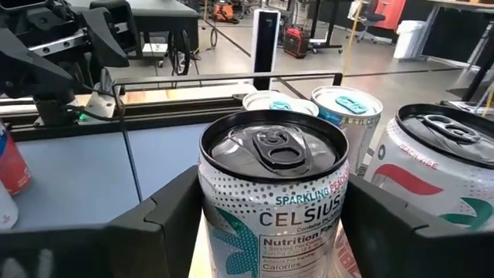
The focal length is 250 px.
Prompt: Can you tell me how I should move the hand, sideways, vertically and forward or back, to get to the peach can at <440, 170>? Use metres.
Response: right: 0.065 metres / up: 0.010 metres / back: 0.007 metres

